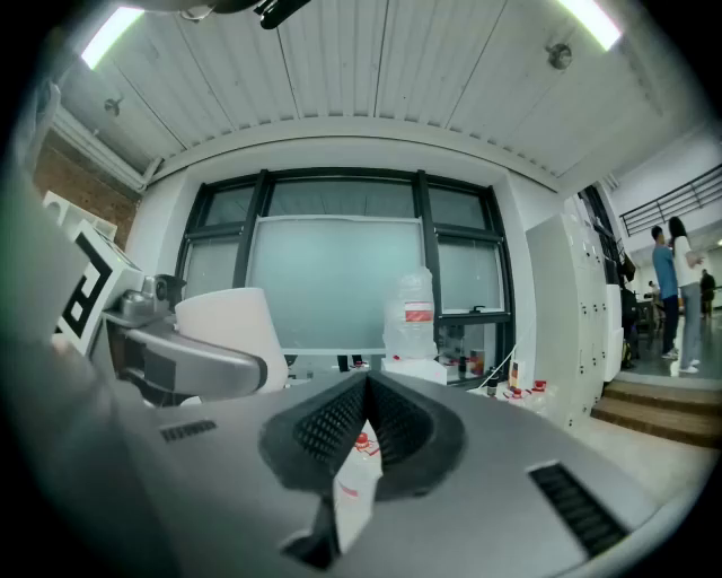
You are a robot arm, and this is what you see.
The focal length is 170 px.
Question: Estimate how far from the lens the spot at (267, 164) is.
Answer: Roughly 1358 mm from the viewpoint.

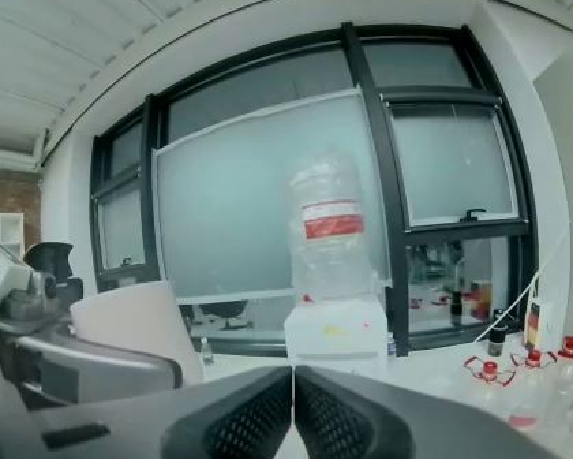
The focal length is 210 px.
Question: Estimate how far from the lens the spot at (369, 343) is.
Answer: Roughly 473 mm from the viewpoint.

